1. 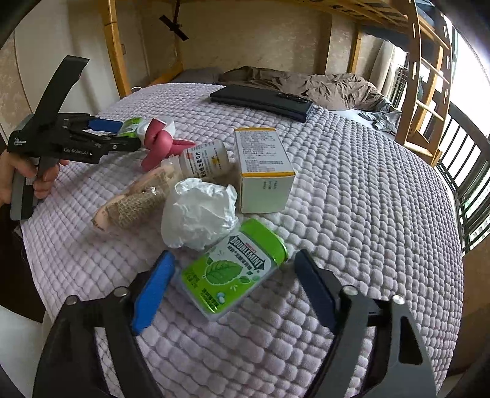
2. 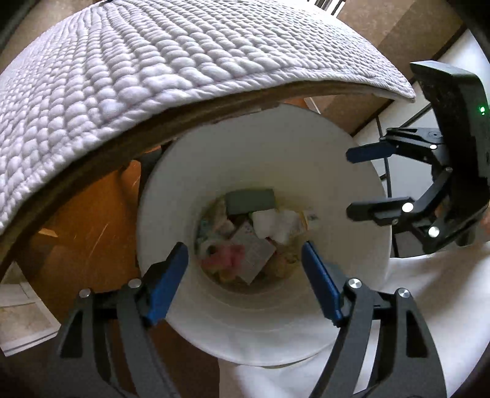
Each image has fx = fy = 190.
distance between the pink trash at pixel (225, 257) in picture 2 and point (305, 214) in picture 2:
0.132 meters
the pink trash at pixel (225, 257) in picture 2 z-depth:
0.236 meters
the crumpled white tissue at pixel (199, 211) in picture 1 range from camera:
0.103 meters
